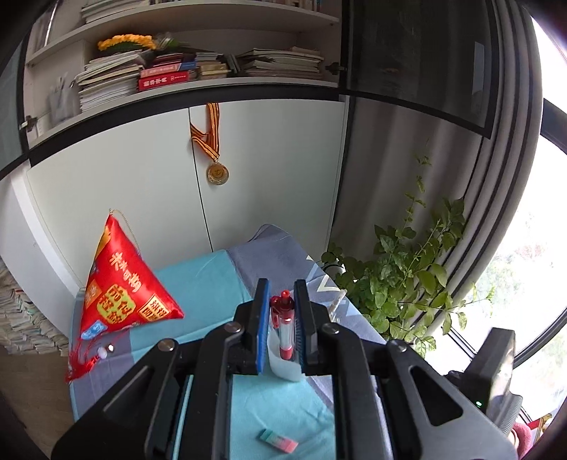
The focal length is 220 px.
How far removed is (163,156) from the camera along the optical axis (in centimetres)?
47.6

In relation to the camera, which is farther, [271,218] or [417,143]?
[271,218]

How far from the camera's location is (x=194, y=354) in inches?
2.67

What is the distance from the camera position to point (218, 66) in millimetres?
470

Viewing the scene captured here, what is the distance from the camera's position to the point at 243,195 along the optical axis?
0.67 metres

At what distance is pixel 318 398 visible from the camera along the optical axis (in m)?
0.24

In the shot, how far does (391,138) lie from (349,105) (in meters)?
0.20

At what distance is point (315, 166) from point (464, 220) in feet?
1.80

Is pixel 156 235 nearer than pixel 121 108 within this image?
No

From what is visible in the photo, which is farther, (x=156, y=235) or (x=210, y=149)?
(x=156, y=235)

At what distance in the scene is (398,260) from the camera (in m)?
0.50

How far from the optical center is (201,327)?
0.33 meters

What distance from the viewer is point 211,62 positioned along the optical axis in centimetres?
50.3

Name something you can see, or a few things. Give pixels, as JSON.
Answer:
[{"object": "red-capped pen", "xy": [285, 327]}]

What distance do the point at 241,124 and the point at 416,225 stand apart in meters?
0.63

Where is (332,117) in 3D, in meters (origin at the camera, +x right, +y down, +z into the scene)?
(0.167, -0.397, 0.671)

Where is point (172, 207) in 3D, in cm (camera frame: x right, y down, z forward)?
(-32.5, -6.7, 56.8)

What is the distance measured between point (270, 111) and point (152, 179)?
0.38 metres
